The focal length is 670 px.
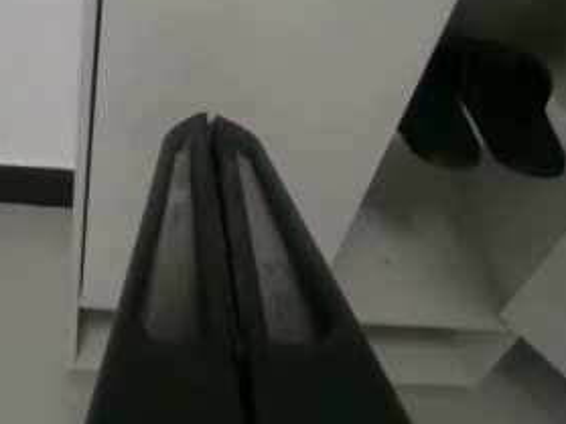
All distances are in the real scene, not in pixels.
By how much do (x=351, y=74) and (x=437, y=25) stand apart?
0.225 feet

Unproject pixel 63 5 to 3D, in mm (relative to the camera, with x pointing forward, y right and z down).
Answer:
(734, -256, -243)

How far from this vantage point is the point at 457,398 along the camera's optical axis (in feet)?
3.116

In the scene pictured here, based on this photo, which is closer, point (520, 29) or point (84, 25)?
point (84, 25)

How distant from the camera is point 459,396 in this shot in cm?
95.3

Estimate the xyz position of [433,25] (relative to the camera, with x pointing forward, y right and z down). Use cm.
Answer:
(50.3, 10.6, -13.7)

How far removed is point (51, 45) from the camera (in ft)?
2.524

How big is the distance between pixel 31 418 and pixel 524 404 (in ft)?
2.104

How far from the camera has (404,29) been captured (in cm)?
50.2

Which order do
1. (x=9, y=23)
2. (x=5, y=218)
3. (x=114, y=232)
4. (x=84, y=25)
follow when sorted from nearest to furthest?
(x=84, y=25)
(x=114, y=232)
(x=9, y=23)
(x=5, y=218)

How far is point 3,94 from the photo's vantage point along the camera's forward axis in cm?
80.9

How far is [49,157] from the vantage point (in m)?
0.896

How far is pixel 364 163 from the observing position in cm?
59.8

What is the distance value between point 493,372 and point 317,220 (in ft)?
1.571

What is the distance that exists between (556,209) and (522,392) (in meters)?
0.315

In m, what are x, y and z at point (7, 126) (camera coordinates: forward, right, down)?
(0.847, -0.373, -0.115)

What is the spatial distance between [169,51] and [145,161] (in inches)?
4.23

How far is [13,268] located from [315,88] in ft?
1.804

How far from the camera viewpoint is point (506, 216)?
87.3 cm

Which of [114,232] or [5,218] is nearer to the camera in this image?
[114,232]

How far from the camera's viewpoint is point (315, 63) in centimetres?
50.8

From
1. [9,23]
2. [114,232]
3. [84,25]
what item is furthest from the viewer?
[9,23]

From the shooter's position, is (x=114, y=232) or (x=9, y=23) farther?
(x=9, y=23)
